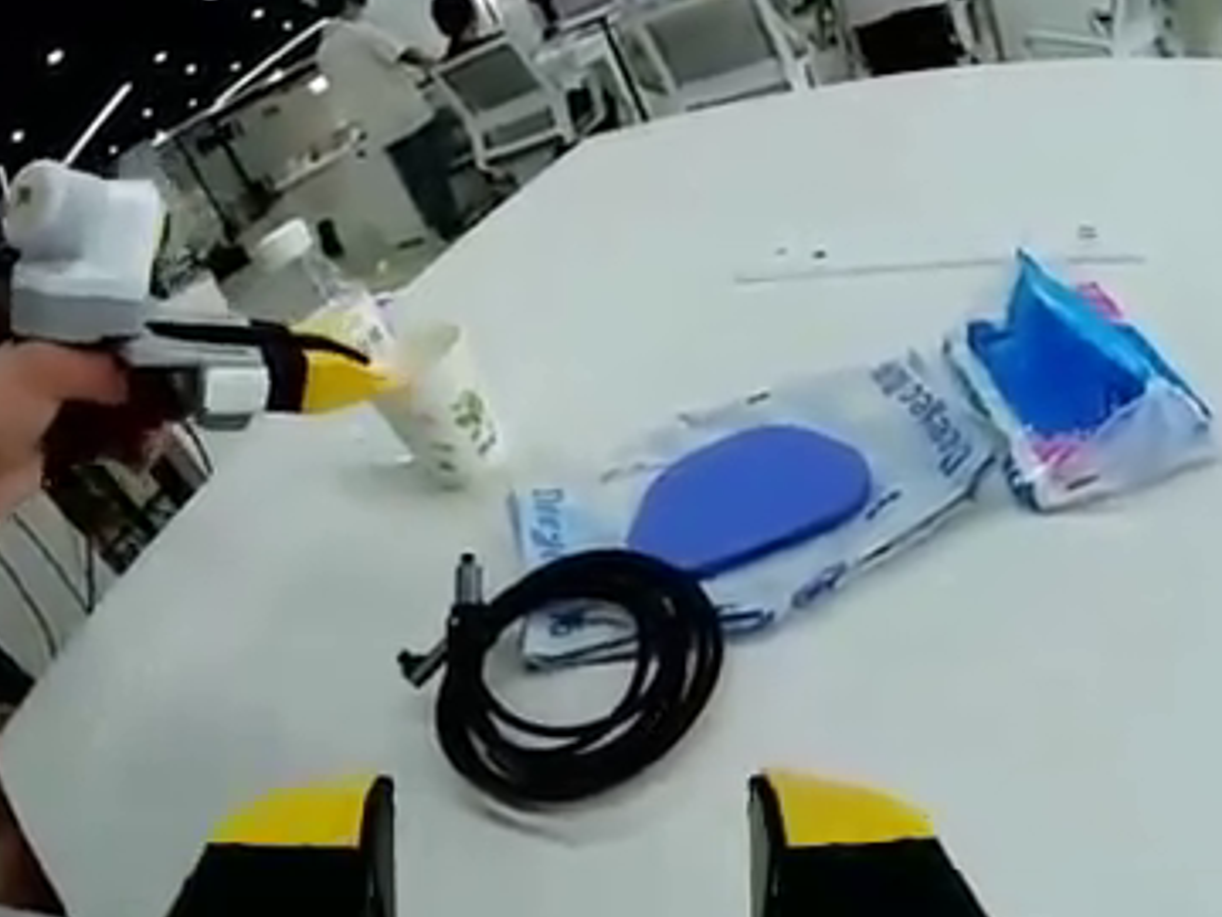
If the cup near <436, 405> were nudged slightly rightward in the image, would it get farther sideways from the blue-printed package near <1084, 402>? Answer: No.
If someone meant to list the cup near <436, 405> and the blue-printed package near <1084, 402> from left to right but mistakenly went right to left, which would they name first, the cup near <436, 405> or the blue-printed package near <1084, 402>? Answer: The blue-printed package.
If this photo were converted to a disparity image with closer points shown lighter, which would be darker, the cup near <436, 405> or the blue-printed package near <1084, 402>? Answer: The cup.
